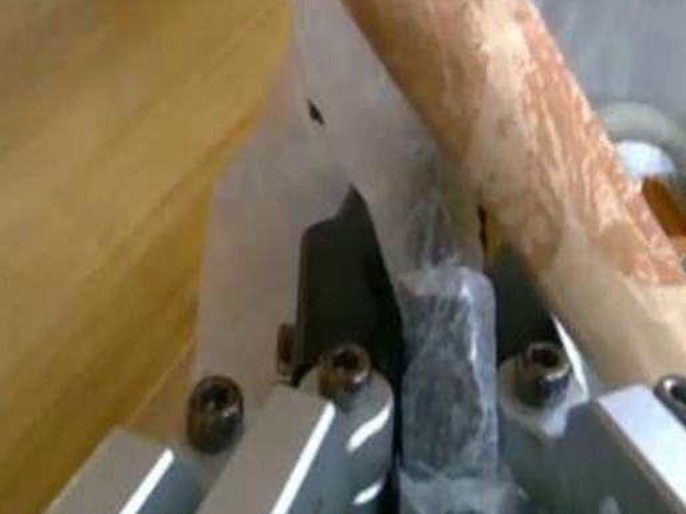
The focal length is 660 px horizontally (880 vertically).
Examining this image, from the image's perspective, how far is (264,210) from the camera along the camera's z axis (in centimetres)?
16.5

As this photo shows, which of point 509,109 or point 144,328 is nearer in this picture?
point 509,109

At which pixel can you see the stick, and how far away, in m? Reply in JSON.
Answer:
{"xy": [491, 107], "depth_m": 0.103}

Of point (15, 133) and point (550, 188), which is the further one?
point (15, 133)

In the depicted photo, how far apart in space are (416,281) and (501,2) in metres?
0.037

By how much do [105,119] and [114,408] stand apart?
0.485 ft

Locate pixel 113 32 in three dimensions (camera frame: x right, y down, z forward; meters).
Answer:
(-0.156, -0.115, 0.435)

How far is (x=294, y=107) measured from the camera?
16.0 cm

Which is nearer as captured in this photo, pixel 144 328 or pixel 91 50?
pixel 144 328

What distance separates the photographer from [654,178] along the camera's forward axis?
206 mm

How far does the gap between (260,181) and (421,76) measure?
0.075m

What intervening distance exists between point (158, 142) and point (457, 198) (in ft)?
1.048

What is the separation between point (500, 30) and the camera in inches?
3.95

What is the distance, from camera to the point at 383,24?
0.320ft

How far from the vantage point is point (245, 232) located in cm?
17.0

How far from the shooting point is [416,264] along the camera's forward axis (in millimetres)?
115

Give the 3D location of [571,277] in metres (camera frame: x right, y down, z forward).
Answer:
(0.037, 0.002, 0.108)

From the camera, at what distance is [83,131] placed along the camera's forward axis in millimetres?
390
